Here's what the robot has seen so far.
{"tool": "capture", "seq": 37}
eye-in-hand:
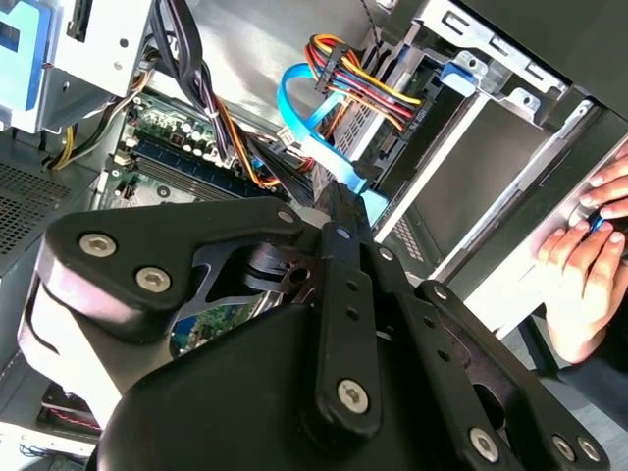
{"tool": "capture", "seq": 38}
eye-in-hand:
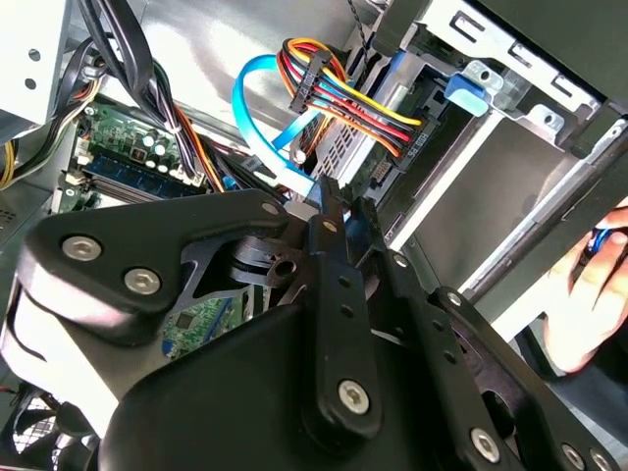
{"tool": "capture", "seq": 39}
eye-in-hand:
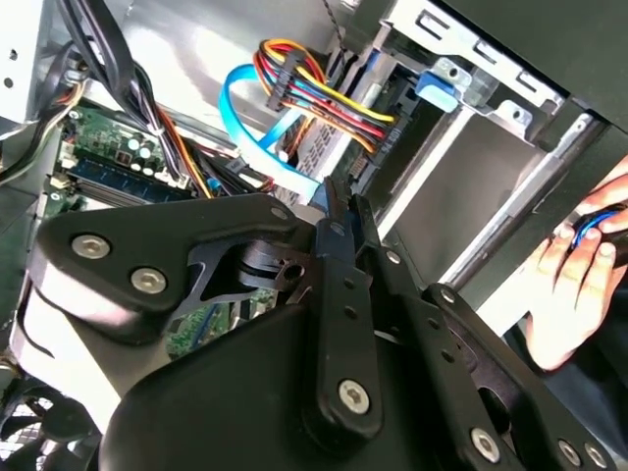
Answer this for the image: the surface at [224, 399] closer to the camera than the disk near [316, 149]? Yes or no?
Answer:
Yes
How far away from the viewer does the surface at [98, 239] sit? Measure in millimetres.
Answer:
73
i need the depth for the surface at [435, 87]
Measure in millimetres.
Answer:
149
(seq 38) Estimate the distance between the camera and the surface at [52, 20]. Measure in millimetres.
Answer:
119
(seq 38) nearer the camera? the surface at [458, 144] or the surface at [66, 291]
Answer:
surface at [66, 291]
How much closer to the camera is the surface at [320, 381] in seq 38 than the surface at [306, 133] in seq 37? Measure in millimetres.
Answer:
104
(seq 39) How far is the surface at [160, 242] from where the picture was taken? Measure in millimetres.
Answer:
80
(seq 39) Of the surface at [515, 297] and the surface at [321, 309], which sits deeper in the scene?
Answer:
surface at [515, 297]
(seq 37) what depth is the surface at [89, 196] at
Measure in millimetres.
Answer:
359
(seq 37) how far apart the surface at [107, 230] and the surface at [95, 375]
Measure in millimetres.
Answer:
27
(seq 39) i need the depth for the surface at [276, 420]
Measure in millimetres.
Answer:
62
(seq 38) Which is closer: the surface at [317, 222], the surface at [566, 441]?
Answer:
surface at [566, 441]
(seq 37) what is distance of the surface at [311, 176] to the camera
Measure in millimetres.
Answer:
302
